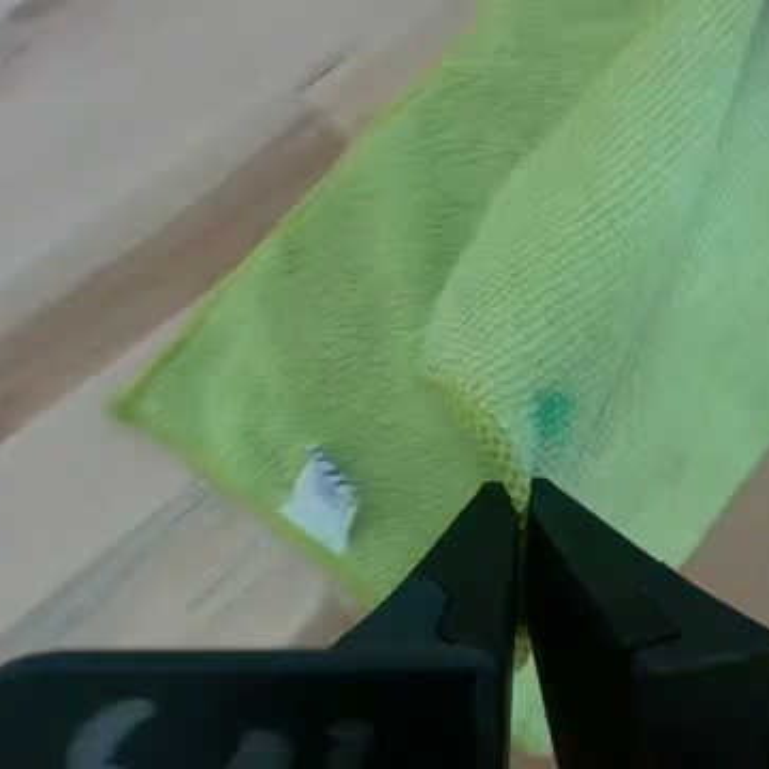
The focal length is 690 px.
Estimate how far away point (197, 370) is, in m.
0.193
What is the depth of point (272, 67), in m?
0.223
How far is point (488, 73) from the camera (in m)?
0.211
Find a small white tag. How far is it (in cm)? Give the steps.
Position in the image: (319, 503)
Edge pixels: (305, 534), (345, 476)
Apparent size = √((345 - 305)² + (534 - 476)²) = 70 px
Actual size ≈ 1.8 cm
Depth = focal length × actual size / apparent size = 690 × 1.8 / 70 = 17.7 cm
